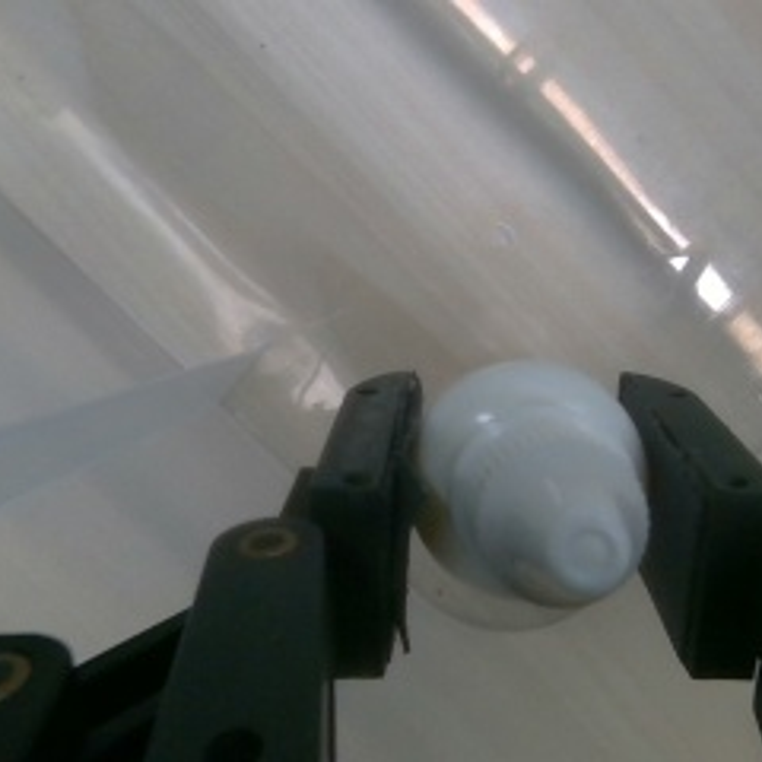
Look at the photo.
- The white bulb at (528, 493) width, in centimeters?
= 3
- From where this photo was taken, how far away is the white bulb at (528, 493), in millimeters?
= 74
